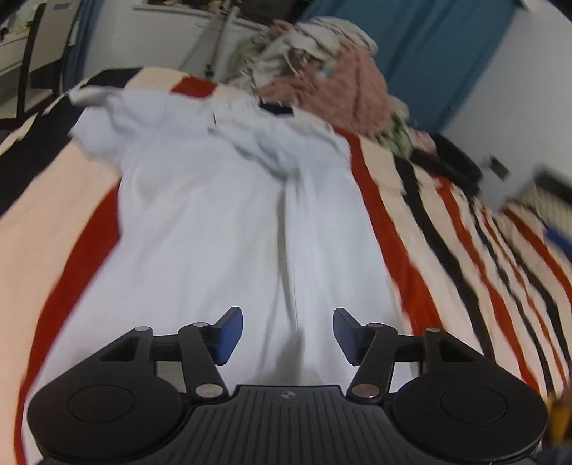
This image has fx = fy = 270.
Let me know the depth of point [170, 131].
0.334 m.

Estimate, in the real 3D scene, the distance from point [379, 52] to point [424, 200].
1.349 m.

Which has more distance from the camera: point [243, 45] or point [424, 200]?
Point [243, 45].

